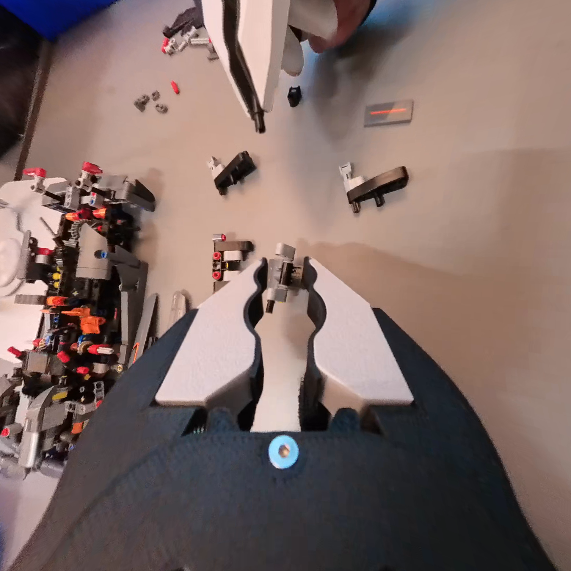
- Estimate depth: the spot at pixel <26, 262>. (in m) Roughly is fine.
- 0.22 meters
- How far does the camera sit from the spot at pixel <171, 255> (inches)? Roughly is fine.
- 9 inches
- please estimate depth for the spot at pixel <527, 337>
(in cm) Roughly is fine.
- 14 centimeters
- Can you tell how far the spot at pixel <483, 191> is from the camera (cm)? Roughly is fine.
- 15 centimeters
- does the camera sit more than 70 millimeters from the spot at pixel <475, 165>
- yep
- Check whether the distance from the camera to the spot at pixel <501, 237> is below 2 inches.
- nope
